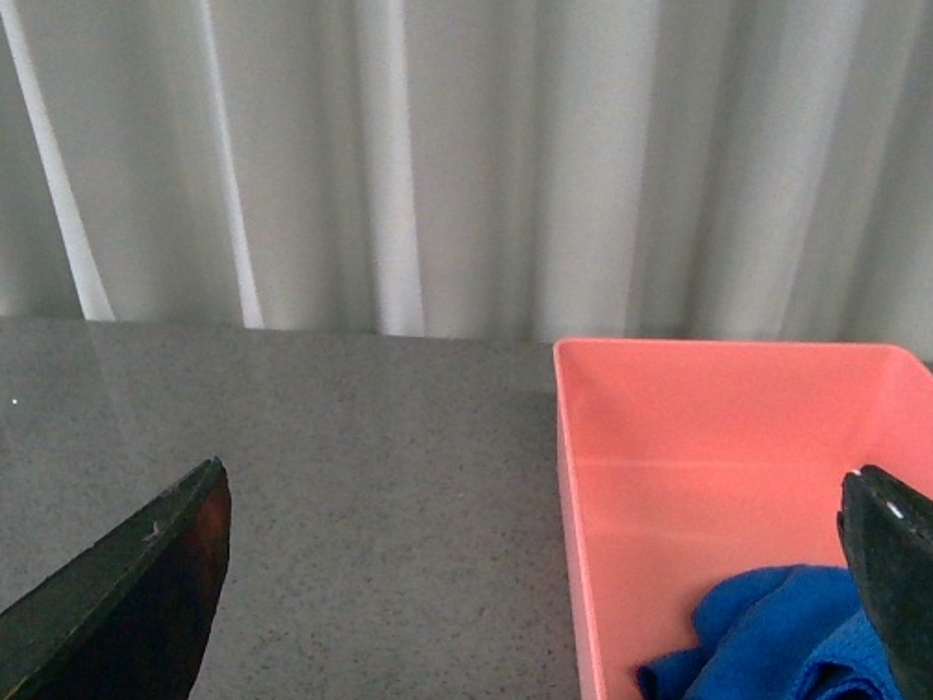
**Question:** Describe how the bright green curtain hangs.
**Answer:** The curtain is pale grey rather than bright green, and it hangs in vertical folds.

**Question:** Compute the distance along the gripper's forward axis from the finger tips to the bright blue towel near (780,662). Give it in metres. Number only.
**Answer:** 0.139

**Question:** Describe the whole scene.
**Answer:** A speckled grey surface has an open coral-pink bin on its right side, with a crumpled blue cloth inside. A pale curtain hangs across the background, and two dark gripper fingers show at the lower left and right edges. The left part of the surface is mostly bare.

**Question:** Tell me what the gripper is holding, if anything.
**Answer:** The gripper does not appear to be holding anything, as its two dark fingers are wide apart with nothing gripped between them.

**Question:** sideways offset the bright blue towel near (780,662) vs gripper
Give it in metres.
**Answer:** right: 0.138

